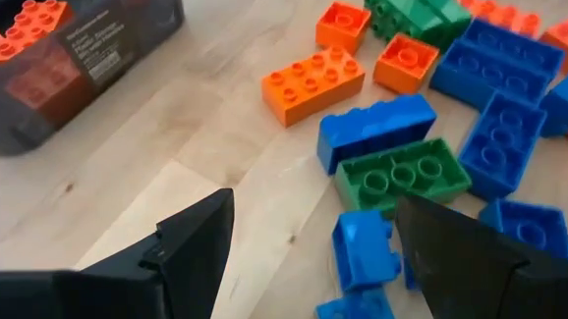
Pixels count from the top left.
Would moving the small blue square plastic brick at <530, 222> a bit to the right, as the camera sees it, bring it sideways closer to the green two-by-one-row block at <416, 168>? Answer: No
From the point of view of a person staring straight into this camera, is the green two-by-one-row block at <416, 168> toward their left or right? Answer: Left
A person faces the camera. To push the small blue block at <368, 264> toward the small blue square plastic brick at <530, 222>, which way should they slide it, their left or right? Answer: Left
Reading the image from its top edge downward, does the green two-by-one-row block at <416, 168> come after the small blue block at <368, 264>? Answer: No
